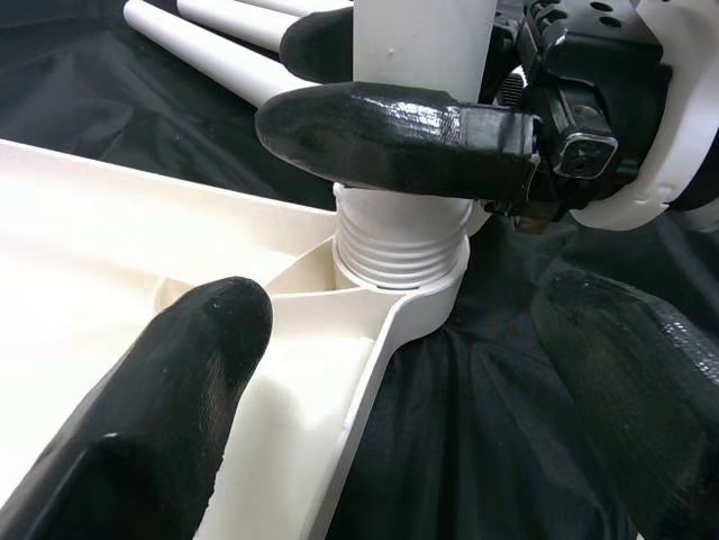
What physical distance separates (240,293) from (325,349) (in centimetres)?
8.0

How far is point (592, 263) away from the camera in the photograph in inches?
8.42

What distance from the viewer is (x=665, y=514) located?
60mm

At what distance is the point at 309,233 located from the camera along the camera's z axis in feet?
0.665

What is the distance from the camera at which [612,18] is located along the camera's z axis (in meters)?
0.109

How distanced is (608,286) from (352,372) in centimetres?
9.7

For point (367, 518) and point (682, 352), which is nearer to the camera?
point (682, 352)

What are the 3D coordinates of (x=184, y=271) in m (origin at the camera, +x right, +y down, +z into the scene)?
(-0.081, 0.002, 0.202)

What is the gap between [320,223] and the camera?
19.9 centimetres

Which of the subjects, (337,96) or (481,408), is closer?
(337,96)

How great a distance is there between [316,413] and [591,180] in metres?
0.106

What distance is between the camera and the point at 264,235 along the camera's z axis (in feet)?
0.695

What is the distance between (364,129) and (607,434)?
0.075 metres

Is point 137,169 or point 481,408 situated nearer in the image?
point 481,408

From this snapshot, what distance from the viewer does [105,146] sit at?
0.888ft

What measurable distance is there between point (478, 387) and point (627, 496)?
94 millimetres

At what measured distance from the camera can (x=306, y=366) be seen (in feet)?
0.528

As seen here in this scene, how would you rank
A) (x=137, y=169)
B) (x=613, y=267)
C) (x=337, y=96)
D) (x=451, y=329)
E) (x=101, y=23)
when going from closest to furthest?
(x=337, y=96) < (x=451, y=329) < (x=613, y=267) < (x=137, y=169) < (x=101, y=23)

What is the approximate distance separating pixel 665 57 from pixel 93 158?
0.277m

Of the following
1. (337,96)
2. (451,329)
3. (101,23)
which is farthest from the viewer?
(101,23)

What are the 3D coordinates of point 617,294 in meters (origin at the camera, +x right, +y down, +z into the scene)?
(0.042, 0.004, 0.075)

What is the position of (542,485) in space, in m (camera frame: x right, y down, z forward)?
(0.056, 0.069, 0.143)

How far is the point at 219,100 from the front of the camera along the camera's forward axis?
1.016 ft
